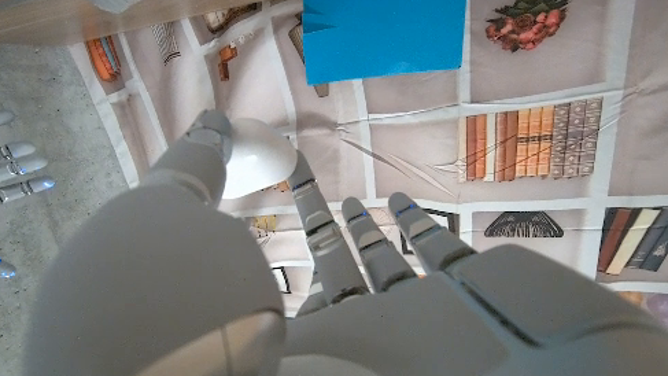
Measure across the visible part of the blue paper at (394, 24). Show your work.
Actual span ≈ 20.9 cm
Edge pixels: (303, 24), (462, 24)
Span in pixels = 462 − 303 = 159 px
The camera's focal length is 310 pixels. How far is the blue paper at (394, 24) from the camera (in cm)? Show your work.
Distance from the camera = focal length × actual span ÷ span in pixels = 310 × 20.9 ÷ 159 = 40.7 cm
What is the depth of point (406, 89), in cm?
51.2
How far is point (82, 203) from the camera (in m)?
0.820
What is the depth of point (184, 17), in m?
0.602
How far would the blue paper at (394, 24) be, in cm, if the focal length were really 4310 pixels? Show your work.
Distance from the camera = focal length × actual span ÷ span in pixels = 4310 × 20.9 ÷ 159 = 566.5 cm
